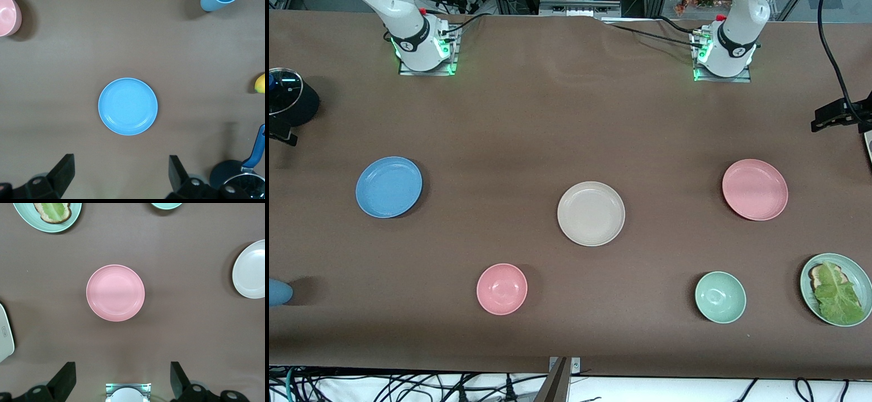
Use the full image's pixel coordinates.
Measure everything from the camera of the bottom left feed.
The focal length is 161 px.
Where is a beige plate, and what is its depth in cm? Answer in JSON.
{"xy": [250, 270], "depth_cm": 54.9}
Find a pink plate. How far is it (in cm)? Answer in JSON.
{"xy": [115, 293], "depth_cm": 56.7}
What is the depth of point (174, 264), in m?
0.546
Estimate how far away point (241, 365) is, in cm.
67.7
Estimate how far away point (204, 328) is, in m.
0.620
